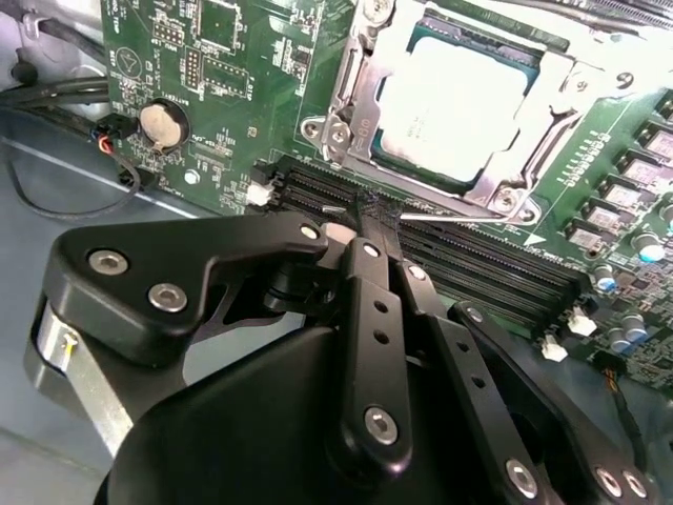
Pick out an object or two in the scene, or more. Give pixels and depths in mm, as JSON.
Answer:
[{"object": "thin silver locking lever", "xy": [446, 219], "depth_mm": 176}, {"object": "cpu cover", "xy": [357, 99], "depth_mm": 153}]

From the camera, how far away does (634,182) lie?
14.6cm

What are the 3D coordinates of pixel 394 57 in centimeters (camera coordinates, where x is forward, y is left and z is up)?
(14.0, -2.0, 6.5)

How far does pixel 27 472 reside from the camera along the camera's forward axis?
0.386 feet

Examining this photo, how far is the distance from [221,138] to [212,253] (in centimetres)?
11.5

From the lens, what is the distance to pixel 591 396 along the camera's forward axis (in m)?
0.192

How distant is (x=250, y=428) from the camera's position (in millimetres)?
61

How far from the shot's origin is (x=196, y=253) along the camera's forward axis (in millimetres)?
84

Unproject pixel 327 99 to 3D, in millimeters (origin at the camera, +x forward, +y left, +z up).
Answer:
(162, 3, 59)

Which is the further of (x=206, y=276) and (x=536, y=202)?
(x=536, y=202)

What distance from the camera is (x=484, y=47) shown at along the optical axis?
132 millimetres

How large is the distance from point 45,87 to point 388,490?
23.8 cm

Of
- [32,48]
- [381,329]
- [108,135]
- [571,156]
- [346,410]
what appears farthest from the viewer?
[32,48]

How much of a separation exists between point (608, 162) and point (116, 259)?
15.8 cm

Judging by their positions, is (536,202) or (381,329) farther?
(536,202)

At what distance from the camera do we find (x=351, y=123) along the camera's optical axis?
0.159 meters

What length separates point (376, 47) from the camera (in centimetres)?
14.0

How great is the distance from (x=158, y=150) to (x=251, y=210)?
0.193 feet
